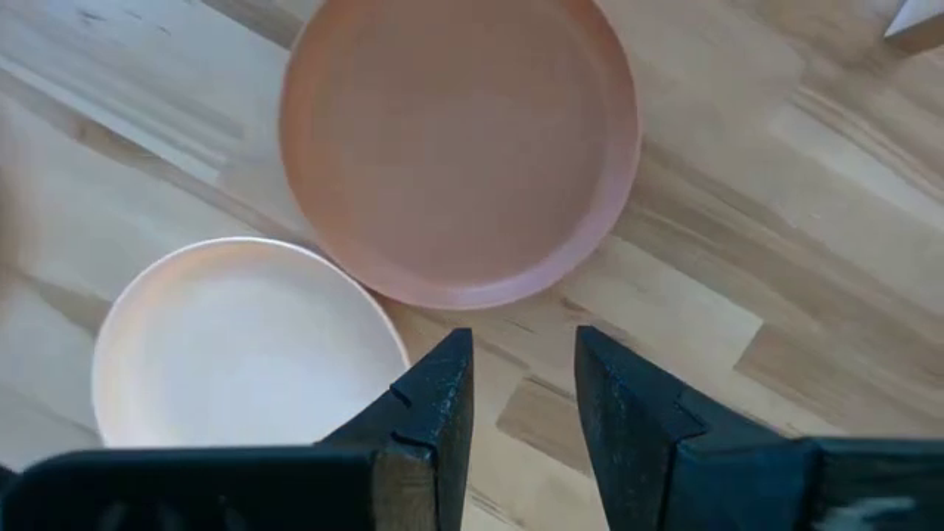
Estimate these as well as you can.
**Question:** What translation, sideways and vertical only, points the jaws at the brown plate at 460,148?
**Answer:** Left: 2.1 cm, up: 2.4 cm.

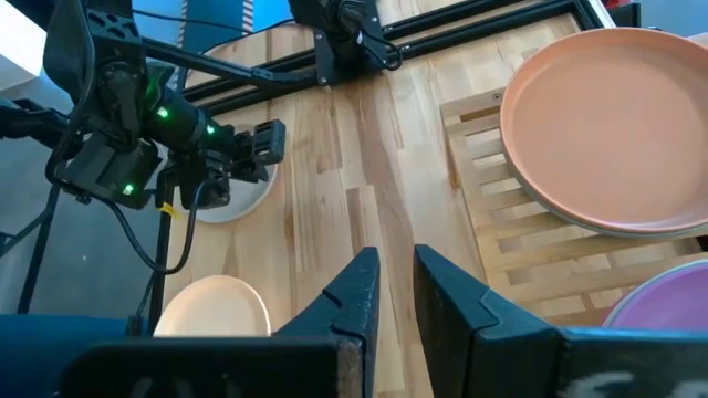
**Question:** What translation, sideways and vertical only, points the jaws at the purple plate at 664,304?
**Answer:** Right: 18.0 cm, down: 8.3 cm.

